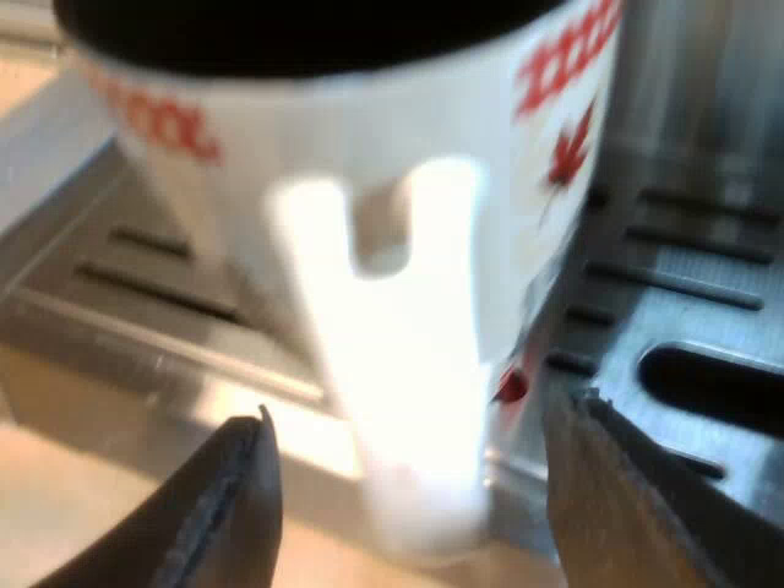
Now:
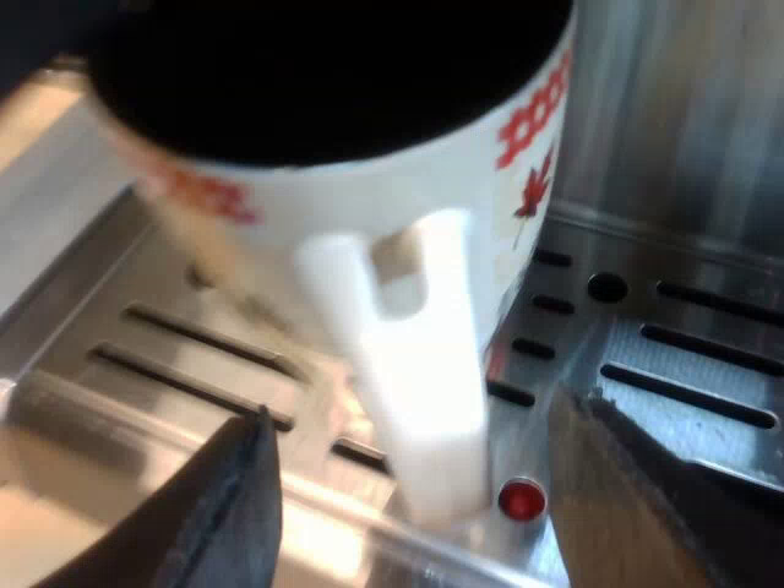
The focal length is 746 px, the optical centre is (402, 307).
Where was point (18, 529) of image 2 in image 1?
[5, 469]
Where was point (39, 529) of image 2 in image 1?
[26, 468]
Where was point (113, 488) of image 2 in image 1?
[100, 401]
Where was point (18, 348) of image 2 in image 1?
[4, 270]
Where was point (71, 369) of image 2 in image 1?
[58, 286]
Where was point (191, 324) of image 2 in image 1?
[182, 242]
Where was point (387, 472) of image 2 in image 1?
hidden
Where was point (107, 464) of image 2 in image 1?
[94, 376]
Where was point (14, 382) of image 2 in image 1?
out of view
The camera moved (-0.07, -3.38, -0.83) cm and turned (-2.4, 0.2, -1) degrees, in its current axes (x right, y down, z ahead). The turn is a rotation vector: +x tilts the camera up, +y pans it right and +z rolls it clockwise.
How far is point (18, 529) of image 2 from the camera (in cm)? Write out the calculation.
In image 1: (5, 469)
Lens distortion: small
With the camera's turn undone = (5, 469) rotated by (2.4, -0.2, 1) degrees = (2, 430)
Disparity in y = 430 - 529 = -99 px
Pixels from centre = 430 - 307 = 123 px
Depth = (focal length × move down - pixels from centre × move ahead) / disparity = (746 × (-3.38) - 123 × (-0.83)) / (-99) = (-2521.48 - (-102.09)) / (-99) = -2419.39 / (-99) = 24.4 cm
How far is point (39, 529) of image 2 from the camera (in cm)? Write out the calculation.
In image 1: (26, 468)
Lens distortion: small
With the camera's turn undone = (26, 468) rotated by (2.4, -0.2, 1) degrees = (23, 429)
Disparity in y = 429 - 529 = -100 px
Pixels from centre = 429 - 307 = 122 px
Depth = (focal length × move down - pixels from centre × move ahead) / disparity = (746 × (-3.38) - 122 × (-0.83)) / (-100) = (-2521.48 - (-101.26)) / (-100) = -2420.22 / (-100) = 24.2 cm
